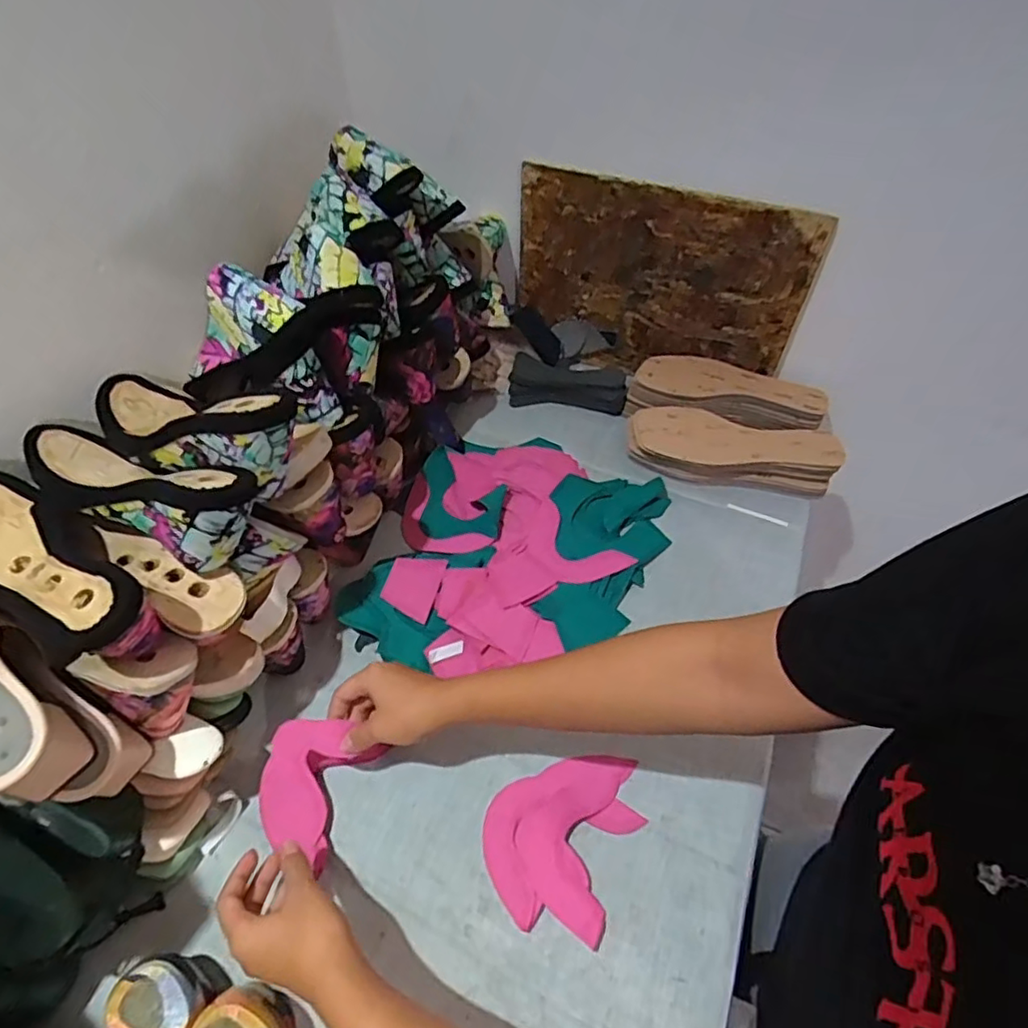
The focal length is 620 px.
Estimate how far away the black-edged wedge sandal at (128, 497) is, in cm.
49.3
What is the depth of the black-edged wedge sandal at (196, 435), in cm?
53.6
